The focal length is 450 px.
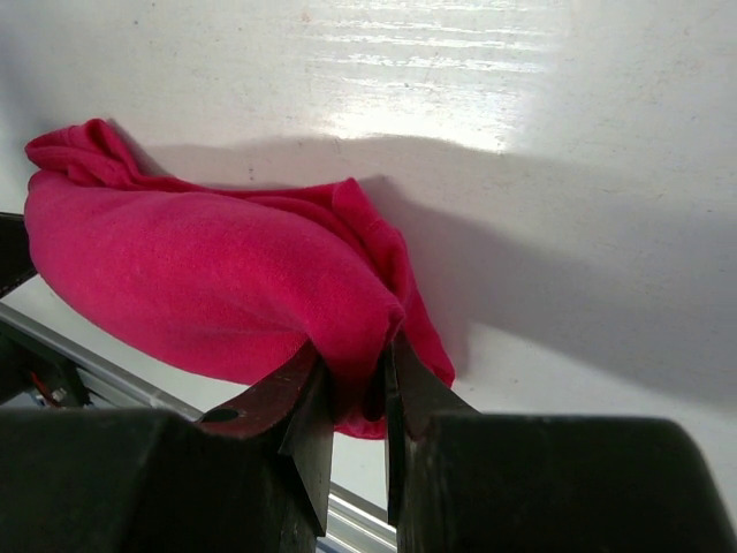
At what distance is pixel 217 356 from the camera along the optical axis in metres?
0.161

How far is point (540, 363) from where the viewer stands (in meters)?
0.155

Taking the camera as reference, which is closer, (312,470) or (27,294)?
(312,470)

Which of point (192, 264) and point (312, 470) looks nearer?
point (312, 470)

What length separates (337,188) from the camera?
153mm

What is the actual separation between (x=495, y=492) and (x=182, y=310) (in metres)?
0.143

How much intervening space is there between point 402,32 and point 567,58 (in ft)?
0.150

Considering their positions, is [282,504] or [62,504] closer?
[62,504]

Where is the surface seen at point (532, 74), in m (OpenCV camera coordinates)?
(0.040, -0.052, 0.116)

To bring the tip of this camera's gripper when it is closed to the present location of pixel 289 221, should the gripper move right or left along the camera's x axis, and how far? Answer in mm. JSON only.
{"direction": "left", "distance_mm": 21}

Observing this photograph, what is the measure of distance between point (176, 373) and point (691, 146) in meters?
0.305

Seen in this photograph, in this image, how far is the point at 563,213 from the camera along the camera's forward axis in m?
0.128

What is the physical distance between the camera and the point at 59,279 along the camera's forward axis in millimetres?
190

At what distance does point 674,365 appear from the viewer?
0.132m

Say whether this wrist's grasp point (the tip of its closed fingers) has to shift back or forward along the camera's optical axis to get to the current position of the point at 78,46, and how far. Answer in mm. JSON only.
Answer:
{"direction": "forward", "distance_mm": 52}

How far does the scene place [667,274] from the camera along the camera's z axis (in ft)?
0.399

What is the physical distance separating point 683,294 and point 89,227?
0.669 feet

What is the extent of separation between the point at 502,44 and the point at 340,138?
0.060m

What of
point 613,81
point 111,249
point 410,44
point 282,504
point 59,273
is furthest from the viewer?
point 59,273

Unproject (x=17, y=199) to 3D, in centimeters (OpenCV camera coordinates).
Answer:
(-24.5, -5.1, 30.5)

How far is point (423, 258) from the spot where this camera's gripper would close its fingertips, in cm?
3.4

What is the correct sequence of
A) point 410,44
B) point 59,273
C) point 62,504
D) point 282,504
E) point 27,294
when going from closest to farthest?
point 62,504 < point 282,504 < point 410,44 < point 59,273 < point 27,294

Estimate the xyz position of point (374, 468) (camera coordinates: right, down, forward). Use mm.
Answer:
(-2, 101, 236)

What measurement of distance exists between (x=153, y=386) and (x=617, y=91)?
346mm

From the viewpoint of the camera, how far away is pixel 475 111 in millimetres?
128

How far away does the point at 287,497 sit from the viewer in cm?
6.5

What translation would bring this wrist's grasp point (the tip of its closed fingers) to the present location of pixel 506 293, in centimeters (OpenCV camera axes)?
(4.8, -1.2, 0.0)
